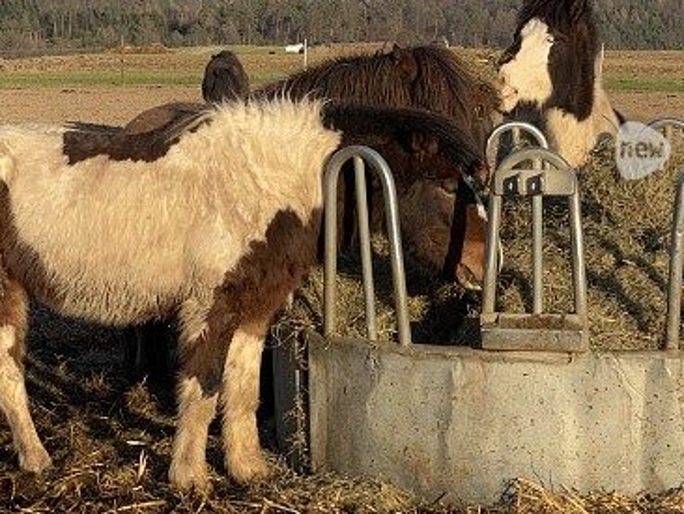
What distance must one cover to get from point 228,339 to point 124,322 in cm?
54

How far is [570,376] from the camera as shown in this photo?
496 cm

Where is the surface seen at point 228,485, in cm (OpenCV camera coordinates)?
(-47, 94, 530)

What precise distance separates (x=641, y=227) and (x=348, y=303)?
1.64m

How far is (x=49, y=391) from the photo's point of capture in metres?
6.90

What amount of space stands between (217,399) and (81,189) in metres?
1.08

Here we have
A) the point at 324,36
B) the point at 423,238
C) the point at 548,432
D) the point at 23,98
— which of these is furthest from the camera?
the point at 324,36

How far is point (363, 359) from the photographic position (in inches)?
205

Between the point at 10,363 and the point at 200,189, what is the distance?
1.16 meters

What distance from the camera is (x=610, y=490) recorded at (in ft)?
16.5

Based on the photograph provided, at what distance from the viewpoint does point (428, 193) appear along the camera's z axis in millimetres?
5928

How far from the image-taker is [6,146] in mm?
5601

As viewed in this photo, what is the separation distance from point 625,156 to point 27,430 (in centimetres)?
341

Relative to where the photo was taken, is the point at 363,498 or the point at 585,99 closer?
the point at 363,498

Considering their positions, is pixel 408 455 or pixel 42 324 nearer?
pixel 408 455

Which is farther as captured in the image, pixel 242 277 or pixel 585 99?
pixel 585 99

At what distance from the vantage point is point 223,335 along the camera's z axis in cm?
534

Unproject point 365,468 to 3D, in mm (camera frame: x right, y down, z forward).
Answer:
(91, 848, 5218)

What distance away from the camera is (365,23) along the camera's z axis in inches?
2899

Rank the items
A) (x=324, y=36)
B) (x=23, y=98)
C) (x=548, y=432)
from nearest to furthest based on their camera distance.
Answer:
(x=548, y=432), (x=23, y=98), (x=324, y=36)

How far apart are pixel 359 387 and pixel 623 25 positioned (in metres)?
71.9

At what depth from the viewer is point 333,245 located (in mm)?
5253

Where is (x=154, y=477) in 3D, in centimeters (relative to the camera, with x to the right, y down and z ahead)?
(-79, 92, 539)
